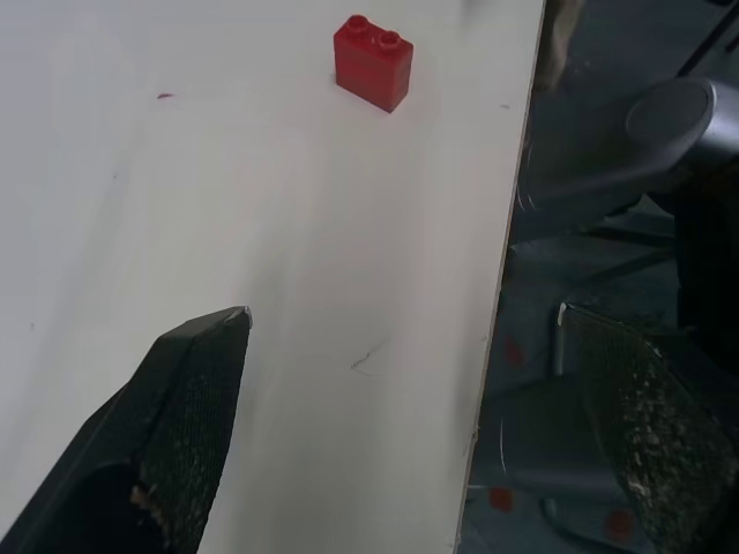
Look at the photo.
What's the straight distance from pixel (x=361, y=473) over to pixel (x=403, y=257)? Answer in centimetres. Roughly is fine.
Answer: 8
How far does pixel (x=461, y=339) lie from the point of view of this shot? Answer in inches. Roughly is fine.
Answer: 7
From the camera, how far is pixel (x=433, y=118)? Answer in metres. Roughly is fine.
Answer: 0.21
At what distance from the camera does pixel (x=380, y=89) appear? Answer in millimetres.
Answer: 204
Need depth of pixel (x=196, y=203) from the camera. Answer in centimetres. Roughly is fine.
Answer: 20
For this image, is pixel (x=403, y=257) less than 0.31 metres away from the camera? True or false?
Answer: true
